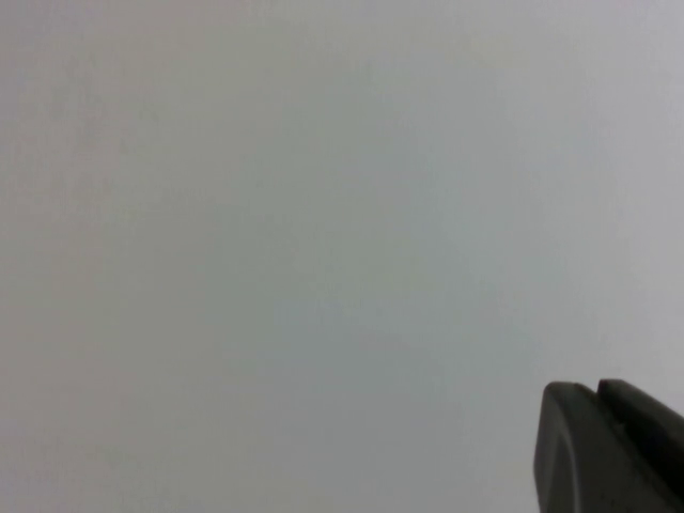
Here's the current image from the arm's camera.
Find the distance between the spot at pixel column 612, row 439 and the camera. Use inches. 3.5 inches
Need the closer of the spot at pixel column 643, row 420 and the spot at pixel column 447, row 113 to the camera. The spot at pixel column 643, row 420
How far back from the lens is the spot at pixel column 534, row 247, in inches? 14.0 inches
